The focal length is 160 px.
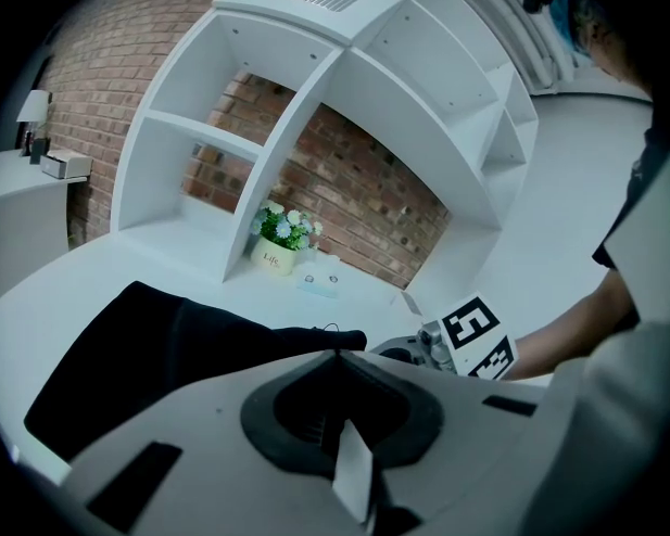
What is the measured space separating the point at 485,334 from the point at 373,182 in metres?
0.592

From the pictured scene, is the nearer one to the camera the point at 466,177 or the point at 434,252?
the point at 466,177

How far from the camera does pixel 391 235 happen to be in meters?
0.682

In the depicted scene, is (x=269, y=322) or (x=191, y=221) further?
(x=191, y=221)

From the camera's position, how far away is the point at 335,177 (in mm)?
530

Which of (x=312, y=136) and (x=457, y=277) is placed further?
(x=457, y=277)

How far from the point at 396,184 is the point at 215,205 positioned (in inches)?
26.47

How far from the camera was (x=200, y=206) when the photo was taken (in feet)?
1.284

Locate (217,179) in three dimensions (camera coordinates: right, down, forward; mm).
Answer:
(-385, -291, 435)

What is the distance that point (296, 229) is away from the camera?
395 mm

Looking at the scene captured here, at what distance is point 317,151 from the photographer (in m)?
0.480

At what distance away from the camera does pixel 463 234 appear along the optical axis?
0.578 m

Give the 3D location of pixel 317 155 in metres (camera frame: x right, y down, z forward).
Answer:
(-0.059, -0.377, 0.486)

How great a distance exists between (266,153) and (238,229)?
0.135 m

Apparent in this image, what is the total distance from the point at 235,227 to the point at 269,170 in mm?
132

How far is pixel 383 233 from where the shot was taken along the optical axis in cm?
67.0

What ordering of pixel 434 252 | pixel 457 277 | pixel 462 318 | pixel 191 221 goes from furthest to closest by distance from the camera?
pixel 434 252 > pixel 457 277 > pixel 191 221 > pixel 462 318

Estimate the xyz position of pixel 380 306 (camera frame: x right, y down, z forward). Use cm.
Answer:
(17.9, 15.2, 62.1)

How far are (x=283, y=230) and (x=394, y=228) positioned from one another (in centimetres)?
48.7

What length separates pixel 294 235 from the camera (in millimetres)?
405

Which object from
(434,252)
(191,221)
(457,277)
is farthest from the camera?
(434,252)

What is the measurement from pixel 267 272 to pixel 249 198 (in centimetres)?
21.7

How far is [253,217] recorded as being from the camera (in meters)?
0.354
